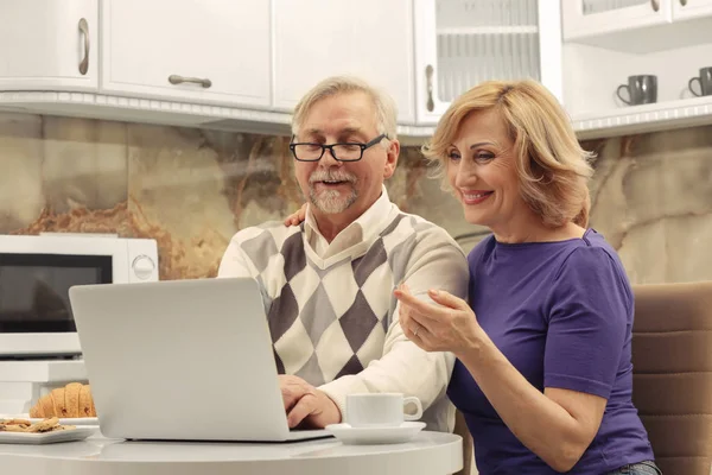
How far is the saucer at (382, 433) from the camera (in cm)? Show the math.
Endpoints: (325, 429), (426, 426)
True span ≈ 11.6 cm
Apparent span = √((426 − 325)² + (429 − 426)²) = 101 px
Focal length ≈ 1100 px
Depth = focal length × true span / apparent span = 1100 × 11.6 / 101 = 126.3 cm
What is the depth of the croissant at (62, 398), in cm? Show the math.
Endpoints: (29, 412), (95, 410)
True span ≈ 9.8 cm
Apparent span = √((95 − 29)² + (412 − 410)²) = 66 px
Depth = focal length × true span / apparent span = 1100 × 9.8 / 66 = 163.3 cm
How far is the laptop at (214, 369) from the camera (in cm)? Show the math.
Endpoints: (70, 288), (328, 433)
True span ≈ 34.4 cm
Apparent span = √((328 − 70)² + (433 − 288)²) = 296 px
Depth = focal length × true span / apparent span = 1100 × 34.4 / 296 = 127.8 cm
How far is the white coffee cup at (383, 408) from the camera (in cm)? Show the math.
Endpoints: (344, 410), (422, 408)
True span ≈ 9.2 cm
Apparent span = √((422 − 344)² + (410 − 408)²) = 78 px
Depth = focal length × true span / apparent span = 1100 × 9.2 / 78 = 129.7 cm
